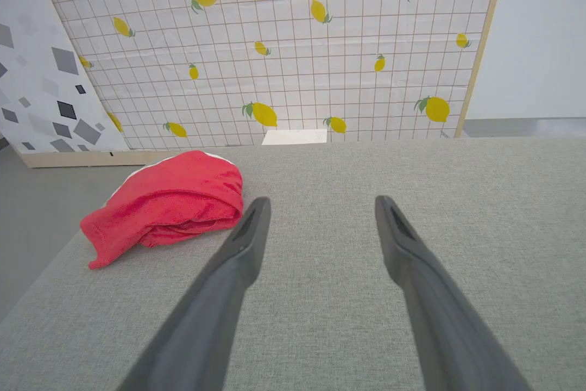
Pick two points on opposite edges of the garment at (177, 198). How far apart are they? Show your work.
Actual size ≈ 17.7 cm
Edges: (81, 228), (242, 179)
Size in pixels = √((242 - 81)² + (228 - 179)²) = 168 px
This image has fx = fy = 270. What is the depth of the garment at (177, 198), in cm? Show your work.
Depth = focal length · actual size / size in pixels = 270 · 17.7 / 168 = 28.4 cm
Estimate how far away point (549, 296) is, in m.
0.205
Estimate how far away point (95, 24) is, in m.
0.762
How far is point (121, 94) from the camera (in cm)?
90.2
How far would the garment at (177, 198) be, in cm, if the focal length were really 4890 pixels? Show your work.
Depth = focal length · actual size / size in pixels = 4890 · 17.7 / 168 = 515.2 cm
